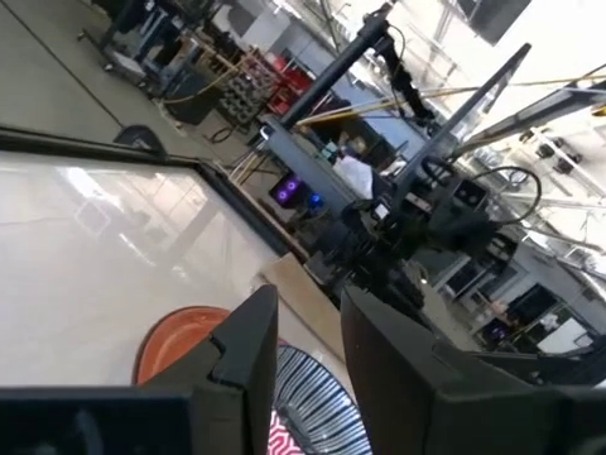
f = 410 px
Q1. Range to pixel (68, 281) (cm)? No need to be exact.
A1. Pixel (68, 281) sits about 26 centimeters away.

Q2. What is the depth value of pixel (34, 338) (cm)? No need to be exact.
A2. About 22 centimeters.

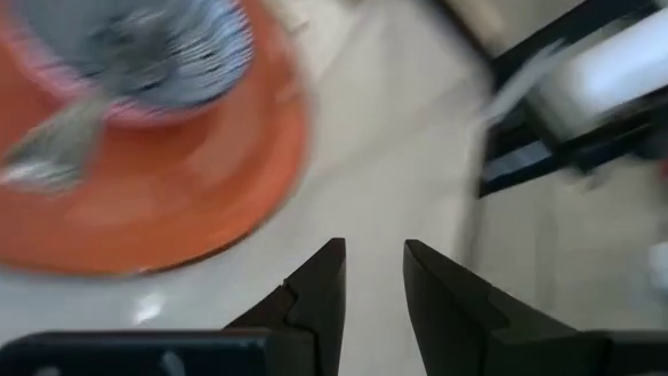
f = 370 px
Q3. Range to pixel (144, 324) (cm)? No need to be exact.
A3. Pixel (144, 324) sits about 21 centimeters away.

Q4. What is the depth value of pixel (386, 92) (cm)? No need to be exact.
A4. About 41 centimeters.

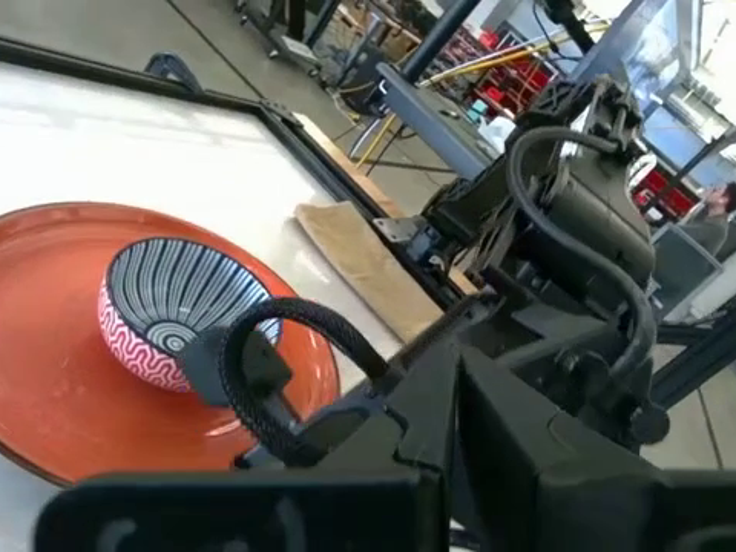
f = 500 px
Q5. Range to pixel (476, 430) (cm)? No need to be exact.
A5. Pixel (476, 430) sits about 8 centimeters away.

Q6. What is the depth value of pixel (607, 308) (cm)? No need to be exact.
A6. About 22 centimeters.

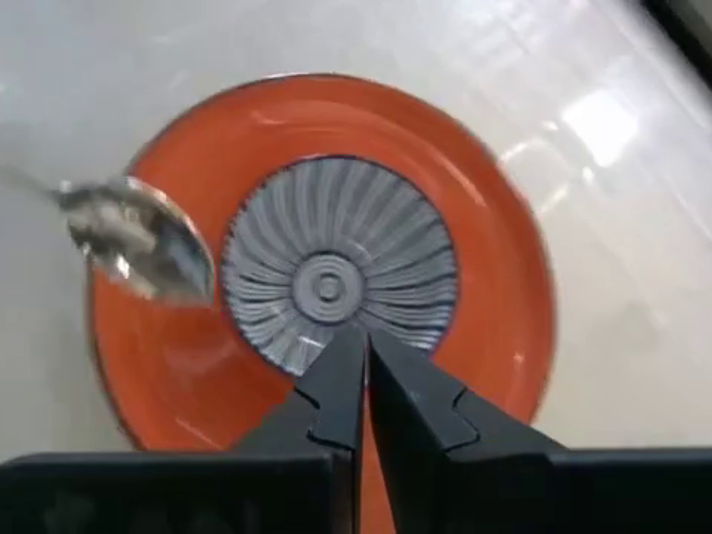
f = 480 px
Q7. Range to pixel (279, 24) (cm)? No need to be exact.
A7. Pixel (279, 24) sits about 35 centimeters away.

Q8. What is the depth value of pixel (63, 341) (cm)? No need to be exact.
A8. About 27 centimeters.

